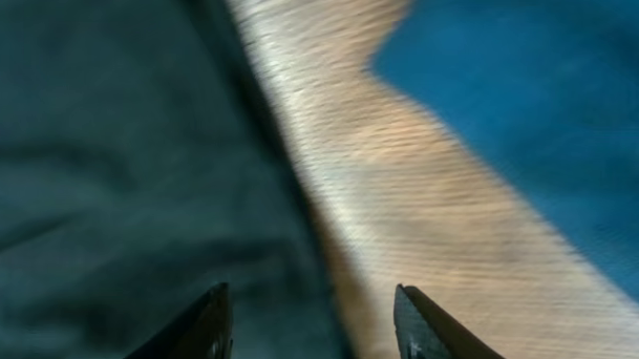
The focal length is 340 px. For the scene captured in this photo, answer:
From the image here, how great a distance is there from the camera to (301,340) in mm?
167

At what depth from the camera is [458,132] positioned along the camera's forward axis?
0.321ft

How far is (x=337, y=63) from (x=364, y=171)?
0.118 feet

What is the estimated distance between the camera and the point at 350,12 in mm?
92

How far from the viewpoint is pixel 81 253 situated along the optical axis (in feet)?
0.632

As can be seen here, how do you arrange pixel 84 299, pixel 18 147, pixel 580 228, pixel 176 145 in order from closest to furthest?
1. pixel 580 228
2. pixel 176 145
3. pixel 18 147
4. pixel 84 299

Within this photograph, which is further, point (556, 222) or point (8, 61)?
point (8, 61)

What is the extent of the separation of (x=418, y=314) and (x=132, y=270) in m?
0.166

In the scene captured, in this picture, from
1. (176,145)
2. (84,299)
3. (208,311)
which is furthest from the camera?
(84,299)

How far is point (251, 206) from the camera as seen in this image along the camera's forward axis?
14.0cm

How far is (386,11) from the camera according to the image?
0.089m

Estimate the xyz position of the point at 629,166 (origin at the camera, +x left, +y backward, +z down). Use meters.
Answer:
(-0.077, -0.084, -0.003)

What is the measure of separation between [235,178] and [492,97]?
9.5 centimetres

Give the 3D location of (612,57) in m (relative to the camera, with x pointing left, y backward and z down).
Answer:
(-0.064, -0.073, -0.027)

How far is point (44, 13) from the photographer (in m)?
0.124

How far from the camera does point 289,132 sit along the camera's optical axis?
0.380ft

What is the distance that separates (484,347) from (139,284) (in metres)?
0.184

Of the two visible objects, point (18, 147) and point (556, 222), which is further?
point (18, 147)

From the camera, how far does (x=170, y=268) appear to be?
17.4 cm

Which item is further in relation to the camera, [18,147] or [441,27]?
[18,147]

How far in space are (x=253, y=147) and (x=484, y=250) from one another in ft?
0.289

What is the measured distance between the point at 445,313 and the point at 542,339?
0.079m

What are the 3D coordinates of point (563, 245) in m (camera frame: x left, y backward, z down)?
(-0.076, -0.105, 0.020)
